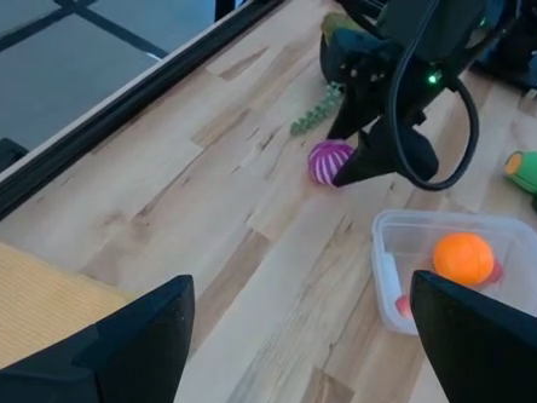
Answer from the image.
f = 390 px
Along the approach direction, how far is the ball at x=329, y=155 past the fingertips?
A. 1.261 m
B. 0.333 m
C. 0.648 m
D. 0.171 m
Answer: B
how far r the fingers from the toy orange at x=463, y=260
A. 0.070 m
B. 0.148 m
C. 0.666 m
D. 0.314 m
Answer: D
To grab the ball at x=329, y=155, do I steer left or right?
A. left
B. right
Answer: B
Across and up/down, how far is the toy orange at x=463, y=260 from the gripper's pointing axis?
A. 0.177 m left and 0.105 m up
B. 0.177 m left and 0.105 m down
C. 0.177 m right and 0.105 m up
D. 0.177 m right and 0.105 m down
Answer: D
